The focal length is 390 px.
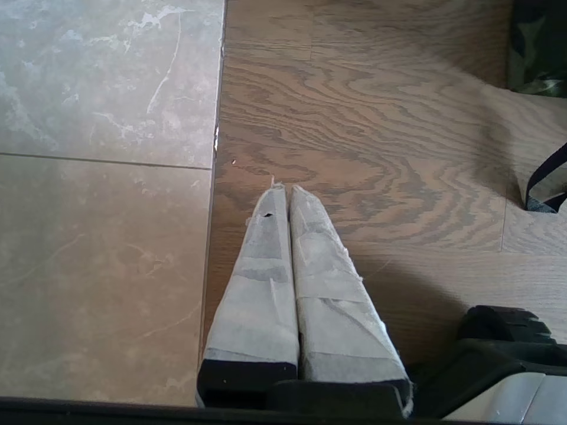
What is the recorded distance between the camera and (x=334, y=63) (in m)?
0.575

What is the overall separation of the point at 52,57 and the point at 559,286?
0.839 meters

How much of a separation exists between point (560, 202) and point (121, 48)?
0.687m

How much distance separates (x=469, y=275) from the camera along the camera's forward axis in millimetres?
600

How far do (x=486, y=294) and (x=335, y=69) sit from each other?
410mm

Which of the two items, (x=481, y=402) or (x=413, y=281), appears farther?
(x=413, y=281)

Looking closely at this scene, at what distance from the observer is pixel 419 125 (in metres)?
0.587

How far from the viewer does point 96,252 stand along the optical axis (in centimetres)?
54.9

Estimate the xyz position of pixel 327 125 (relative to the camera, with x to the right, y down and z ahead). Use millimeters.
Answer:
(64, -129, 577)

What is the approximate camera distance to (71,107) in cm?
54.4

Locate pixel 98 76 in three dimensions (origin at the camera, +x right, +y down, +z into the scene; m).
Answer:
(-0.277, -0.203, 0.546)

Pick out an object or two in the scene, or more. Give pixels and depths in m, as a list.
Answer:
- strap [556,163]: 0.568 m

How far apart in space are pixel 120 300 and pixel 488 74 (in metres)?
0.646

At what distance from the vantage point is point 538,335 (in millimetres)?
480

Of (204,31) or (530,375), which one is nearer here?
(530,375)

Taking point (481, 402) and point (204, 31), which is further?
point (204, 31)

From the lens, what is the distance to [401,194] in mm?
588

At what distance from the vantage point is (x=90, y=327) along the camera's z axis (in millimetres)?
551
